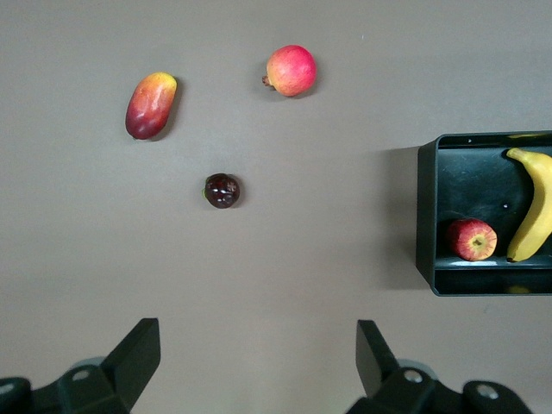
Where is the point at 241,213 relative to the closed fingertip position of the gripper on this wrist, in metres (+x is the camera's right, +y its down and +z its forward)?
(-0.059, -0.057, 0.448)

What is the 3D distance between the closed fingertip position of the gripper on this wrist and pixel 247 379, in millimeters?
560

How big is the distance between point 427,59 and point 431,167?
198mm

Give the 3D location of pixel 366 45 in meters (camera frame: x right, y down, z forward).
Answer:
(0.148, -0.280, 0.562)

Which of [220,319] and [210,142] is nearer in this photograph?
[210,142]

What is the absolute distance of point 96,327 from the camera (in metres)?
0.660

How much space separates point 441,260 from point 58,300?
0.738 metres

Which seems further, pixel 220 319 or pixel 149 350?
pixel 220 319

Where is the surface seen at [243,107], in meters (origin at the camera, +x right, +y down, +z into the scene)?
(-0.062, -0.182, 0.589)

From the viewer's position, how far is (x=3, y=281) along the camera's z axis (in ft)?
2.165

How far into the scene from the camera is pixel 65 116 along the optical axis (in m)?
0.612

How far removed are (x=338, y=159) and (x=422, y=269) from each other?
0.775ft

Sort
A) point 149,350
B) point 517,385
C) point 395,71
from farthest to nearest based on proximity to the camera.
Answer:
point 517,385 → point 395,71 → point 149,350

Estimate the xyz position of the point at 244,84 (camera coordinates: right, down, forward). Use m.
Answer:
(-0.060, -0.222, 0.584)

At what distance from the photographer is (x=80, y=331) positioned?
664 mm

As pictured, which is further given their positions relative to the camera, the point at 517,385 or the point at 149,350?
the point at 517,385

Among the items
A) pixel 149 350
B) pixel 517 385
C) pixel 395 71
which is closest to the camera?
pixel 149 350

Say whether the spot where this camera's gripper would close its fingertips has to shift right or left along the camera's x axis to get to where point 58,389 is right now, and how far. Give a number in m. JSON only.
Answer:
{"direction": "left", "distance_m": 0.055}

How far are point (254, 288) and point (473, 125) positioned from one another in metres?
0.481

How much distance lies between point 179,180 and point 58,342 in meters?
0.421

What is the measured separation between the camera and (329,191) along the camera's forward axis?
59.6 centimetres

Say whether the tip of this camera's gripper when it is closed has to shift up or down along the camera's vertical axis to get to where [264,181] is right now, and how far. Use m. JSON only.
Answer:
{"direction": "up", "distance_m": 0.115}

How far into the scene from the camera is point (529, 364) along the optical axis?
0.611 m

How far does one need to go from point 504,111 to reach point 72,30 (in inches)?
30.24

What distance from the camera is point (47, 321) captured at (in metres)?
0.665

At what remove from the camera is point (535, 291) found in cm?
49.5

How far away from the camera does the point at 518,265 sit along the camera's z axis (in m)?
0.587
